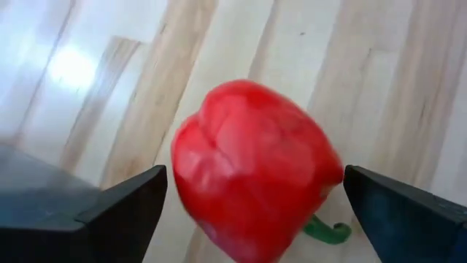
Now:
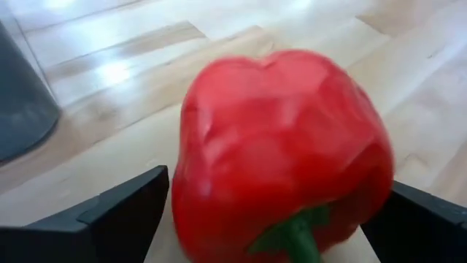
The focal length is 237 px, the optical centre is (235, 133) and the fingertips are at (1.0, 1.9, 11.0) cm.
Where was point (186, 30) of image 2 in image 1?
[121, 47]
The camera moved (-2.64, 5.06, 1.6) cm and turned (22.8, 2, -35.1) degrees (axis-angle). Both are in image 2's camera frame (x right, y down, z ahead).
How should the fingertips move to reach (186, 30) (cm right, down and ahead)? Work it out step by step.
Match in image 1: (121, 47)
Lens distortion: small
With the camera's turn undone = (121, 47) rotated by (-22.8, -2, 35.1) degrees = (161, 92)
Disparity in y = 92 - 30 = 62 px
Pixels from centre = 92 - 133 = -41 px
Depth = (focal length * move down - pixels from centre * move ahead) / disparity = (237 * 5.06 - (-41) * 1.6) / 62 = (1199.22 - (-65.6)) / 62 = 1264.82 / 62 = 20.4 cm
Right of the camera = (x - centre x) * depth / focal length = (186 - 235) * 20.4 / 237 = -4.2 cm
Down from the camera = (y - centre y) * depth / focal length = (30 - 133) * 20.4 / 237 = -8.9 cm
Offset = (right, down, depth) - fingertips = (-4.2, -8.9, 20.4) - (1.0, 1.9, 11.0) = (-5.2, -10.8, 9.4) cm
Is that point where the fingertips would close? no
